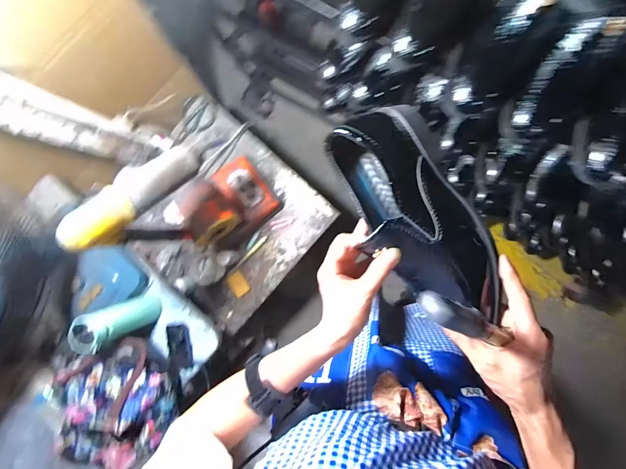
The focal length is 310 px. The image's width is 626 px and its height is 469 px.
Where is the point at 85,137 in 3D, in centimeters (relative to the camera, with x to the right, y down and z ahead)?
(-52.9, -22.6, 72.4)

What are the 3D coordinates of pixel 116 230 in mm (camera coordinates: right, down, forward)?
(-312, -6, 495)

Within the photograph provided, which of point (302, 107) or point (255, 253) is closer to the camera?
point (255, 253)

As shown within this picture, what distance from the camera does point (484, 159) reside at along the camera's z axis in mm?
662

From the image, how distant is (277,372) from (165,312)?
57.1 cm

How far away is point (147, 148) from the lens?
89.8cm

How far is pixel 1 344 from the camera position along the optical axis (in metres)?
0.604

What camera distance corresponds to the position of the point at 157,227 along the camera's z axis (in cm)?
86.8

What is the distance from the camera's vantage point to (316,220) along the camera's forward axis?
3.053 ft

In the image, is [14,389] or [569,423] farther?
[569,423]

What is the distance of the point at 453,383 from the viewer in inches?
19.18

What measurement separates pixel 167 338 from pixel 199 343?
0.260 feet

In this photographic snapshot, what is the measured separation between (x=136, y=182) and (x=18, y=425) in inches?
23.21

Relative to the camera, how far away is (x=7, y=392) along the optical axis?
66.4 cm

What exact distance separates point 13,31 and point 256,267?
721 millimetres

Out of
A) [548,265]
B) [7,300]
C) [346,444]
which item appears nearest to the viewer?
[346,444]

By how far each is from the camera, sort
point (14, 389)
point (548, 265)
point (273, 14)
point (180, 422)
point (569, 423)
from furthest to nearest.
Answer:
point (569, 423) → point (548, 265) → point (273, 14) → point (14, 389) → point (180, 422)

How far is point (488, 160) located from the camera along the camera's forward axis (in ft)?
2.186

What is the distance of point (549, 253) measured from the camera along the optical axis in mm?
1175

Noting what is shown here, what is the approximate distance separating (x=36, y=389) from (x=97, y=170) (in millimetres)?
591

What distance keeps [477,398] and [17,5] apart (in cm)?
103.6

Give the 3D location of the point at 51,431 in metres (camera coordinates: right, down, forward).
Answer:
(-0.545, 0.411, 0.650)

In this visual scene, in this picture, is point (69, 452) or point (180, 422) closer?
point (180, 422)
